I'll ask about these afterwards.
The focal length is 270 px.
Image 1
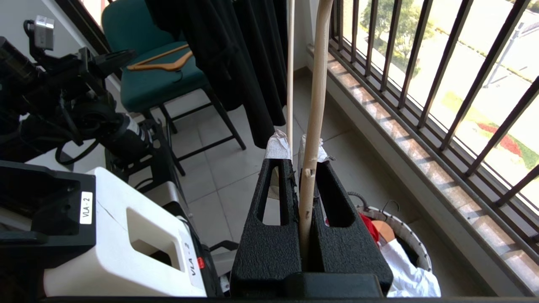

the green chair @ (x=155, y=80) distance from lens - 3.9 feet
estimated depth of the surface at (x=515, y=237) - 2.8 feet
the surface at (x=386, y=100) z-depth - 4.1 feet
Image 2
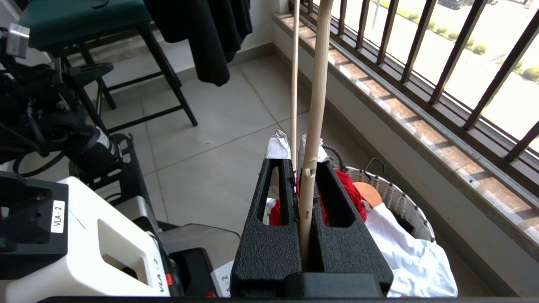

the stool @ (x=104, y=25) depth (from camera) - 3.0 feet
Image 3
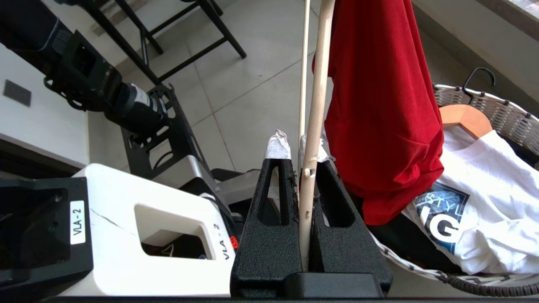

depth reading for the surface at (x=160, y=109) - 1.9 feet
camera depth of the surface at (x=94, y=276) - 0.7 feet
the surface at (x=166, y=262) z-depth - 0.9 feet
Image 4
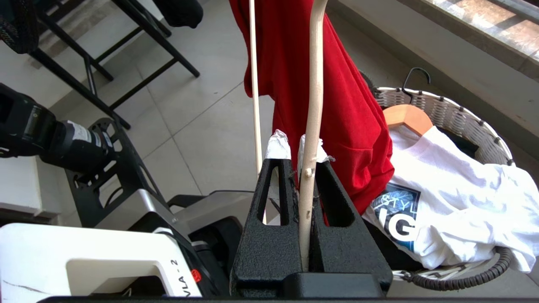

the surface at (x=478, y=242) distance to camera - 1.2 feet
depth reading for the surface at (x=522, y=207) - 1.3 feet
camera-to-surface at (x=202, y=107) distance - 3.8 feet
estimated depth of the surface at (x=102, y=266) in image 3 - 0.7 feet
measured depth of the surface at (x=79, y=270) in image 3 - 0.7 feet
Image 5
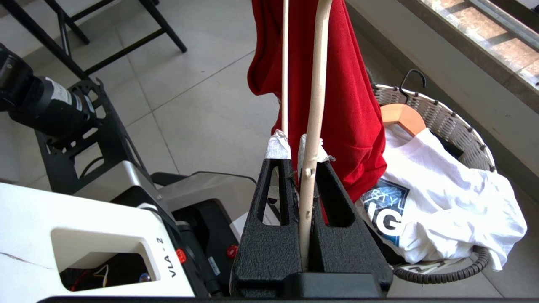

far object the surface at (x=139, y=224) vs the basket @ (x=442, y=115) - The basket @ (x=442, y=115)
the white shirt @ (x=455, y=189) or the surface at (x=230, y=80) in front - The white shirt @ (x=455, y=189)
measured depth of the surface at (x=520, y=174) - 2.4 feet
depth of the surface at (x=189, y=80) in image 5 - 3.7 feet
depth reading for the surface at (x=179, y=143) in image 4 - 3.7 feet
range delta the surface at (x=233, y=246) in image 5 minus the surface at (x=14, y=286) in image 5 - 1.3 feet
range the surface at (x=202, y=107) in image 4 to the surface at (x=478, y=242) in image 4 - 3.4 feet
